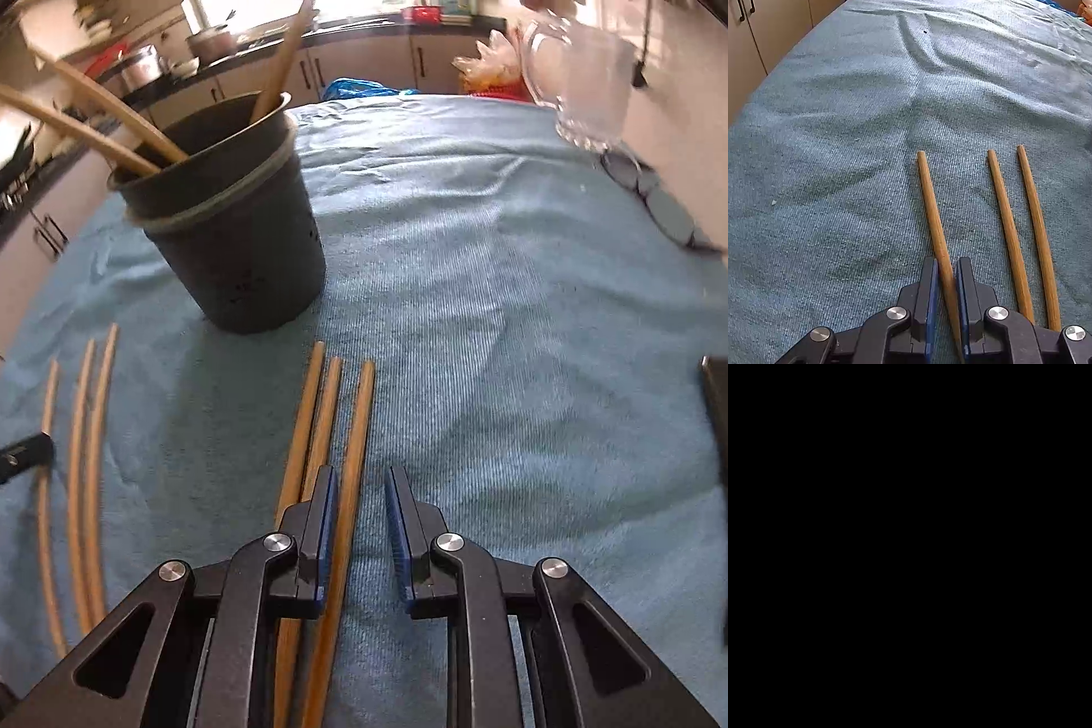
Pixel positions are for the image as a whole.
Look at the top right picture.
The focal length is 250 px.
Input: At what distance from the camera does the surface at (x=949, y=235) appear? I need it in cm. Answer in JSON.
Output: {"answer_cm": 13.4}
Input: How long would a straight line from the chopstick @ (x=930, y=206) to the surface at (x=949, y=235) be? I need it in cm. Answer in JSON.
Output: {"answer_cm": 1.9}
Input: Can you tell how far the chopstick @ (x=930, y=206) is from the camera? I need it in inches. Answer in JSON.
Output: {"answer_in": 5.4}
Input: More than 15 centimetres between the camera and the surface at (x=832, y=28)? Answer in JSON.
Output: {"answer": true}
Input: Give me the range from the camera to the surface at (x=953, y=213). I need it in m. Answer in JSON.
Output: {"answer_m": 0.140}
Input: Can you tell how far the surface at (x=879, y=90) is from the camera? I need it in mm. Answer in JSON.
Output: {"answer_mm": 179}
